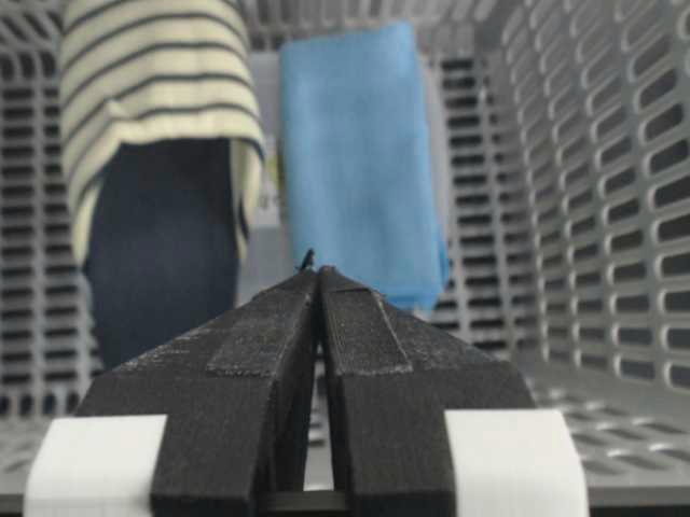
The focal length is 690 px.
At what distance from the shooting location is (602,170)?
34.7 cm

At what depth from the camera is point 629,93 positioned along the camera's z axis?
319 millimetres

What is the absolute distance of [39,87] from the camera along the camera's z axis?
1.493 feet

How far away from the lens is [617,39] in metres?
0.327

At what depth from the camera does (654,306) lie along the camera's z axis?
31.1 centimetres

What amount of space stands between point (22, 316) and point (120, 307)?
10.1 centimetres

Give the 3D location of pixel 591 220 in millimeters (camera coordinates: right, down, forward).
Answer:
(139, -18, 368)

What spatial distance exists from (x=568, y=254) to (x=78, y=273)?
0.977ft

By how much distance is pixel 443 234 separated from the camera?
0.396 meters

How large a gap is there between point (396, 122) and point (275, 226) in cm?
9.2

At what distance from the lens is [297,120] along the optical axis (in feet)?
1.242

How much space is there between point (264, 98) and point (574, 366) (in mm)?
236

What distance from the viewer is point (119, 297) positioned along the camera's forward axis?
367 millimetres

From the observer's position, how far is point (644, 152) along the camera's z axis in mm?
310

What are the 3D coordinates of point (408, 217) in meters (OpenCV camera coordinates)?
(0.039, -0.019, 0.356)

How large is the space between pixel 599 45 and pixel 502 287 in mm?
159

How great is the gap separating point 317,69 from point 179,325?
6.34 inches

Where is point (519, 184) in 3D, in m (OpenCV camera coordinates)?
(0.120, -0.044, 0.441)
